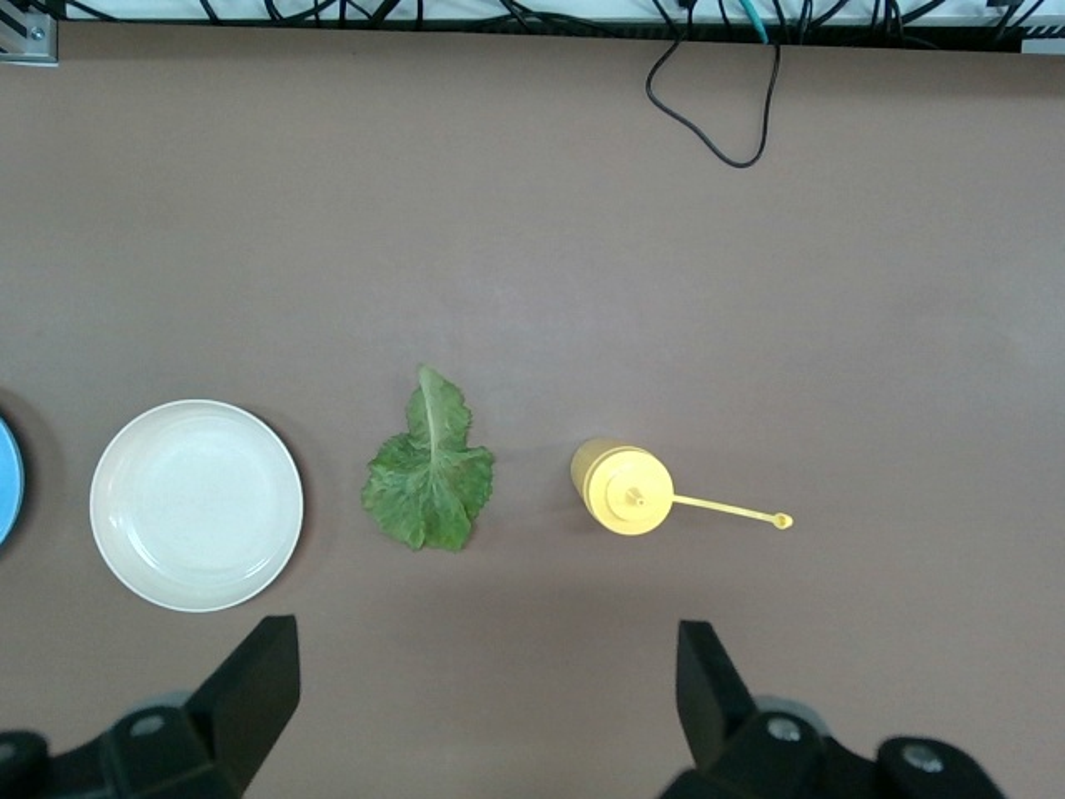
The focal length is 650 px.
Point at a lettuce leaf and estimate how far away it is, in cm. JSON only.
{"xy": [426, 490], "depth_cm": 60.3}
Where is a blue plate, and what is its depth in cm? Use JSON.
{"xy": [12, 478], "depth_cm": 59.9}
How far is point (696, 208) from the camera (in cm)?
62.5
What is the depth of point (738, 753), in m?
0.099
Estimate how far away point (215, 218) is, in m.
0.619
